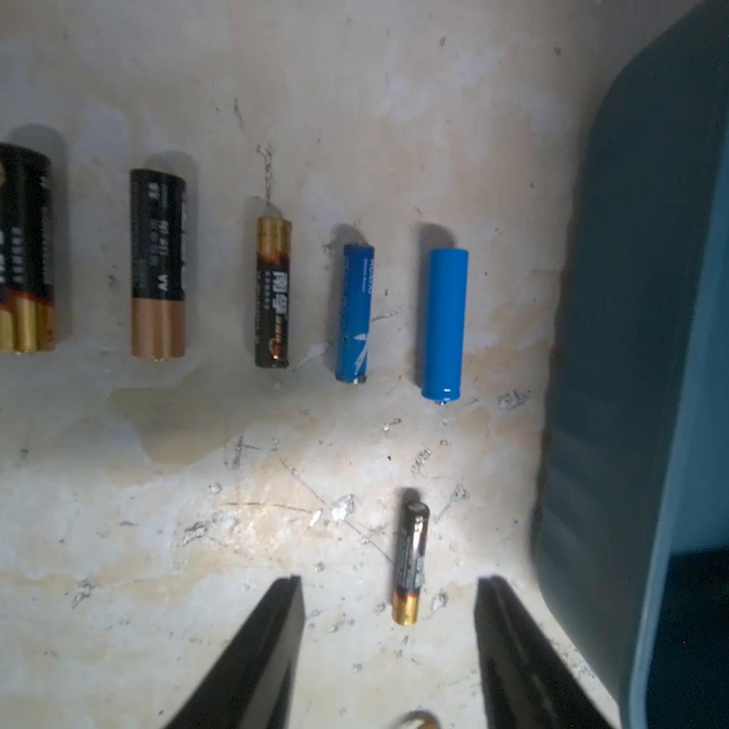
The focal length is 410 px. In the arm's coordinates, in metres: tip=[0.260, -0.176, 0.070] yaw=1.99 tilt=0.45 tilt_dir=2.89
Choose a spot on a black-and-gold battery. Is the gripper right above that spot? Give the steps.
Black-and-gold battery: pixel (15, 168)
Going straight down, the gripper lands at: (356, 493)
Error right in the picture ≈ -0.086 m
Error up in the picture ≈ 0.095 m
Picture right, in the arm's axes = (cos(yaw), sin(yaw)) = (cos(1.99), sin(1.99)) = (-0.407, 0.913)
Picture up, in the arm's axes = (-sin(yaw), cos(yaw)) = (-0.913, -0.407)
Move = error right × picture right + error up × picture up = -0.086 × (-0.407, 0.913) + 0.095 × (-0.913, -0.407) = (-0.052, -0.117) m
Goal = tip + move = (0.260, -0.176) + (-0.052, -0.117) = (0.208, -0.293) m
Distance to move = √((-0.052)² + (-0.117)²) = 0.128 m
Lined up (within 0.02 m)? 0.128 ≥ 0.02, so no
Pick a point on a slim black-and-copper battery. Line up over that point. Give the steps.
Slim black-and-copper battery: pixel (416, 514)
Going straight down, the gripper lands at: (356, 493)
Error right in the picture ≈ 0.021 m
Error up in the picture ≈ -0.007 m
Picture right, in the arm's axes = (cos(yaw), sin(yaw)) = (cos(1.99), sin(1.99)) = (-0.407, 0.913)
Picture up, in the arm's axes = (-sin(yaw), cos(yaw)) = (-0.913, -0.407)
Move = error right × picture right + error up × picture up = 0.021 × (-0.407, 0.913) + (-0.007) × (-0.913, -0.407) = (-0.002, 0.022) m
Goal = tip + move = (0.260, -0.176) + (-0.002, 0.022) = (0.258, -0.154) m
Distance to move = √((-0.002)² + 0.022²) = 0.022 m
Already lined up (within 0.02 m)? 0.022 ≥ 0.02, so no
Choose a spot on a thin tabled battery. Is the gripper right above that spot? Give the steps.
Thin tabled battery: pixel (157, 188)
Going straight down, the gripper lands at: (356, 493)
Error right in the picture ≈ -0.054 m
Error up in the picture ≈ 0.093 m
Picture right, in the arm's axes = (cos(yaw), sin(yaw)) = (cos(1.99), sin(1.99)) = (-0.407, 0.913)
Picture up, in the arm's axes = (-sin(yaw), cos(yaw)) = (-0.913, -0.407)
Move = error right × picture right + error up × picture up = -0.054 × (-0.407, 0.913) + 0.093 × (-0.913, -0.407) = (-0.063, -0.087) m
Goal = tip + move = (0.260, -0.176) + (-0.063, -0.087) = (0.197, -0.263) m
Distance to move = √((-0.063)² + (-0.087)²) = 0.107 m
Lined up (within 0.02 m)? 0.107 ≥ 0.02, so no
